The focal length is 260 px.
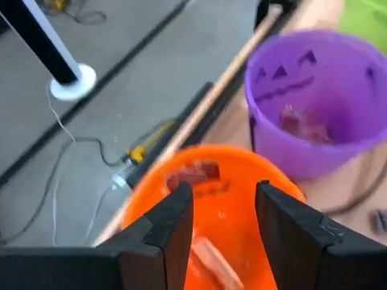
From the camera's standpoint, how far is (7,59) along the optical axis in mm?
1959

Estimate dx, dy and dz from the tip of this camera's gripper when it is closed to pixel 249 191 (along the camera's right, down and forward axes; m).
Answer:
(0.051, 0.033, 0.188)

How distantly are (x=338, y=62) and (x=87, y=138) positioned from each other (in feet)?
4.652

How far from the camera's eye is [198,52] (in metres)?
1.733

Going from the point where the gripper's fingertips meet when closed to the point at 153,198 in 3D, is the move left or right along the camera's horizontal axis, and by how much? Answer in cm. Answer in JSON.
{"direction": "left", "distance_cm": 5.5}

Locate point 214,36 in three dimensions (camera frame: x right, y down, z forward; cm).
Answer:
(14.7, -75.0, 179.2)

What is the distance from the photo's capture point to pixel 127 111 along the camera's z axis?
5.156 feet

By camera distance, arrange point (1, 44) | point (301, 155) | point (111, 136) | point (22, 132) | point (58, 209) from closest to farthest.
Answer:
1. point (301, 155)
2. point (58, 209)
3. point (111, 136)
4. point (22, 132)
5. point (1, 44)

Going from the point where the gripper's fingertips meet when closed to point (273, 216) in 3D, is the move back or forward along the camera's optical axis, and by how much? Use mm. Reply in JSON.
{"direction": "back", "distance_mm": 24}

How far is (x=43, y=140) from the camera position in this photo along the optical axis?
1546mm

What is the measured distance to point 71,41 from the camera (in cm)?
197.1

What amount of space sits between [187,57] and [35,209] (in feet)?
4.104

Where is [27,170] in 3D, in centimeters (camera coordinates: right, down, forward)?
(-91.6, 14.1, 146.0)

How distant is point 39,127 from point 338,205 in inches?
66.64

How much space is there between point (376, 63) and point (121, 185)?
1223 millimetres

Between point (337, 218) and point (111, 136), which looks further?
point (111, 136)

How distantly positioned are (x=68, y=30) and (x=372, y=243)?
2407 millimetres

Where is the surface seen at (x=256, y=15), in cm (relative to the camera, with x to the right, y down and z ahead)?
(14.0, -28.6, 57.2)

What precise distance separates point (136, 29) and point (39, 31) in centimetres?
73.9

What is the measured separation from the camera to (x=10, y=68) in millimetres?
1909

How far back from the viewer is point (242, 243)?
1.088ft

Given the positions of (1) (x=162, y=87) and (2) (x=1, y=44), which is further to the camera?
(2) (x=1, y=44)

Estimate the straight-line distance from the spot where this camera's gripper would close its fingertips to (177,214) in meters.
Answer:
0.038

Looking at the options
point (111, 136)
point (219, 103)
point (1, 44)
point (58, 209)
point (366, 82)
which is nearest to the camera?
point (366, 82)

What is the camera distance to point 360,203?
34.9 cm

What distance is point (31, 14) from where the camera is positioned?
1.276 metres
